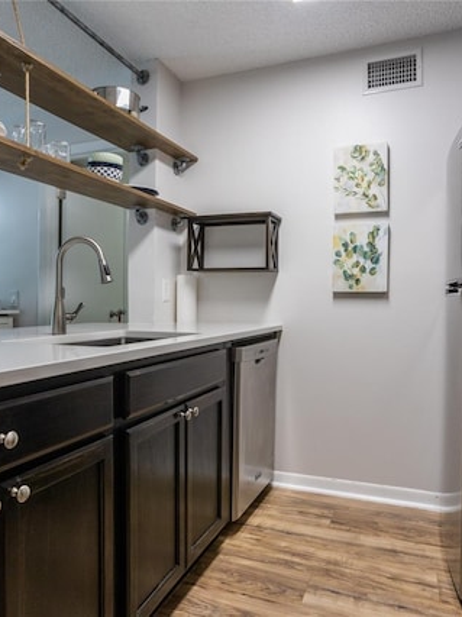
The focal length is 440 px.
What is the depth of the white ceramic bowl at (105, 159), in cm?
205.7
